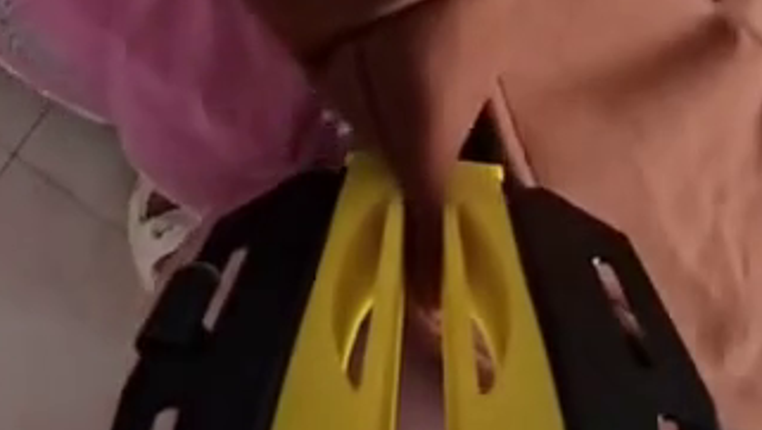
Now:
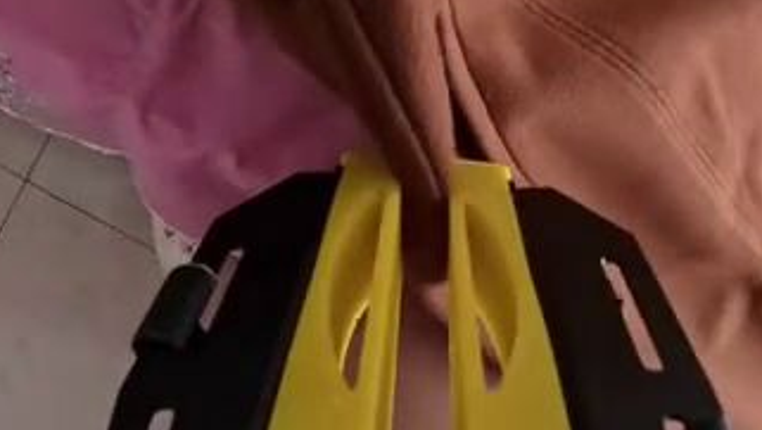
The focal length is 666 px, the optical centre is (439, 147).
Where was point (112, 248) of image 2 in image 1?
[86, 229]
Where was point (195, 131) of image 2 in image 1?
[168, 73]
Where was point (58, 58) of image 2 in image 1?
[65, 1]
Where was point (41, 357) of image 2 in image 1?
[5, 327]
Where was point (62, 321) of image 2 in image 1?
[30, 296]
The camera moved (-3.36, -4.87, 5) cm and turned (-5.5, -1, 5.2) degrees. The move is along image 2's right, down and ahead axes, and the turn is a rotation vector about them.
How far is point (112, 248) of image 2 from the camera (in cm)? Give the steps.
Same point in image 1: (86, 229)
Lens distortion: too large to triangulate
Depth by eye ≈ 74.8 cm
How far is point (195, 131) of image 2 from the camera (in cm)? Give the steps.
Same point in image 1: (168, 73)
Lens distortion: too large to triangulate
Depth by eye ≈ 26.6 cm
